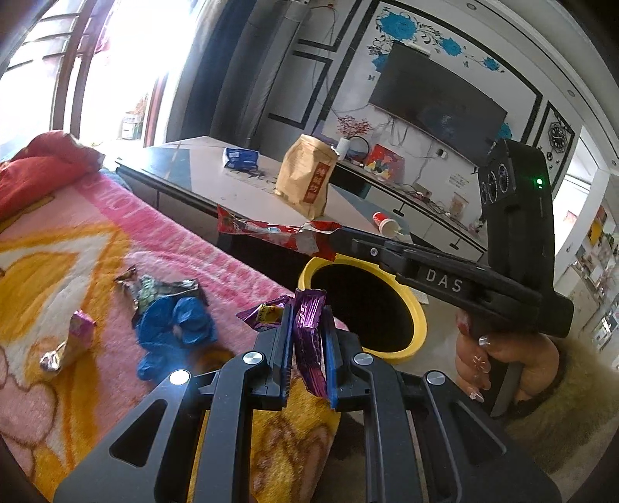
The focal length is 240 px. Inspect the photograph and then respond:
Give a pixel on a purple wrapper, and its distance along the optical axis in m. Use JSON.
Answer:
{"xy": [310, 329], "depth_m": 0.097}

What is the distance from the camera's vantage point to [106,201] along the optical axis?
284 millimetres

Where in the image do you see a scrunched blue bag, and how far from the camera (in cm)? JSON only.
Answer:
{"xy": [174, 329], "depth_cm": 17.7}

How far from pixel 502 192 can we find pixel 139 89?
3.04 metres

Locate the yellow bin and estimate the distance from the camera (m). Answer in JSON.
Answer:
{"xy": [418, 325], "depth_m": 0.427}

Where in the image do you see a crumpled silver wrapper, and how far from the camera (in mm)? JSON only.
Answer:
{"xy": [163, 288], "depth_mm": 198}

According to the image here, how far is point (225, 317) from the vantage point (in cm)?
23.1

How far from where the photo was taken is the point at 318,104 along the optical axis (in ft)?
6.51

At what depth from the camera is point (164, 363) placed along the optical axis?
152mm

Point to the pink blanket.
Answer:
[77, 240]

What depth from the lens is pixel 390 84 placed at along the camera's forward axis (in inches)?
64.84

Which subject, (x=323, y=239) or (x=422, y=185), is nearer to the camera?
(x=323, y=239)

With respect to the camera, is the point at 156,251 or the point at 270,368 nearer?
the point at 270,368

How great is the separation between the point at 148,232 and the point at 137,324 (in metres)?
0.16

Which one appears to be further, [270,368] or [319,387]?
[319,387]

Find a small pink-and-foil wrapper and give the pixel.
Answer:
[72, 343]

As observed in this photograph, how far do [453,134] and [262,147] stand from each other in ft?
6.33

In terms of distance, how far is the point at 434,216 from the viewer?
71.61 inches

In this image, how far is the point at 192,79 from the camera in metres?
1.21

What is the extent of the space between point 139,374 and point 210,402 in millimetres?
137

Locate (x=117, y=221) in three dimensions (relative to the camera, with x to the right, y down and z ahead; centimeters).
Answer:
(-28.0, -4.8, 26.2)

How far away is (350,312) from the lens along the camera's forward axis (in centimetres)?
59.2

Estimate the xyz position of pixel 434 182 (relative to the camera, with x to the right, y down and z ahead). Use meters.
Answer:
(1.222, -0.701, 2.013)
